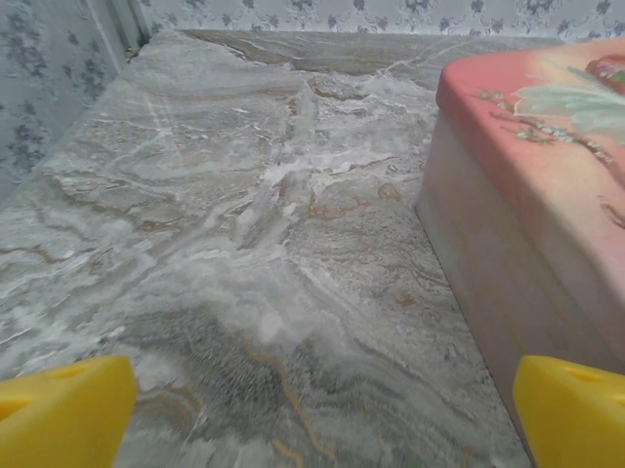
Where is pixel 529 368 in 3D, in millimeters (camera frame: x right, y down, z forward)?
(50, 30, 86)

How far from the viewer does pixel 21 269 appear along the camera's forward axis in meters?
0.201

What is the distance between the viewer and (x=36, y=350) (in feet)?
0.565

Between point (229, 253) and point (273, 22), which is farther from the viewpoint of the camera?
point (273, 22)

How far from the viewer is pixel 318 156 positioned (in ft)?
0.831

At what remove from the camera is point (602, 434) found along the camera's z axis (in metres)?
0.065

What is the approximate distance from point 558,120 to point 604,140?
0.051ft

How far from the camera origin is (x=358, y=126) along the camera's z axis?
272mm

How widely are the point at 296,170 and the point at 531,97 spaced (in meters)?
0.139

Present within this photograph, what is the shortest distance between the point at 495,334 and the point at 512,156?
0.072 meters

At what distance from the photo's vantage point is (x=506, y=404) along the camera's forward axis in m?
0.152

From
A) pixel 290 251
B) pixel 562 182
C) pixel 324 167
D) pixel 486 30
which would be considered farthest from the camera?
pixel 486 30

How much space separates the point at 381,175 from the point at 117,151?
7.08 inches

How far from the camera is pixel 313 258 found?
0.201 m

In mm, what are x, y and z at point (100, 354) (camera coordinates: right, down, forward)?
(-95, 54, 171)

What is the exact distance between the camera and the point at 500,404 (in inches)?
6.04

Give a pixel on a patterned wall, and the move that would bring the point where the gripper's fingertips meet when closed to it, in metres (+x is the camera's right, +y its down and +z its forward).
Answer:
[391, 16], offset (0.079, -0.254, 0.290)

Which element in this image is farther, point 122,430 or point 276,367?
point 276,367

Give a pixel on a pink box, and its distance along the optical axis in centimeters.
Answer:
(527,196), 11.4 centimeters
